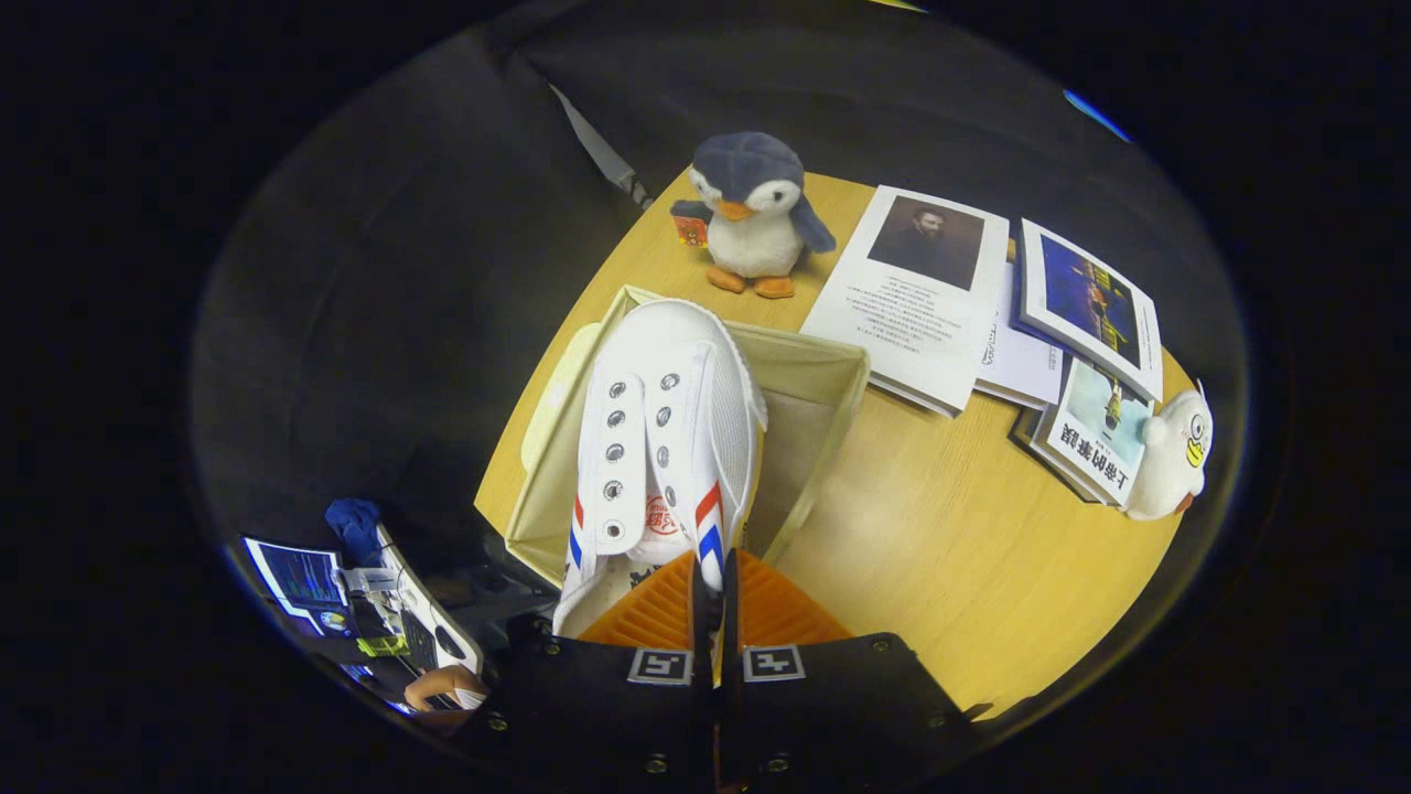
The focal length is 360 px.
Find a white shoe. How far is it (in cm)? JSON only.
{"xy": [674, 406], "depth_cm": 14.0}
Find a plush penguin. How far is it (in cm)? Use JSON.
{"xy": [746, 169], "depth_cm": 23.1}
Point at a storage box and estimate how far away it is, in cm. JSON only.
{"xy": [810, 371], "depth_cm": 26.6}
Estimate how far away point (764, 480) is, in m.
0.367
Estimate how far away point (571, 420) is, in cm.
28.1
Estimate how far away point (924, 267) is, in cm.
29.3
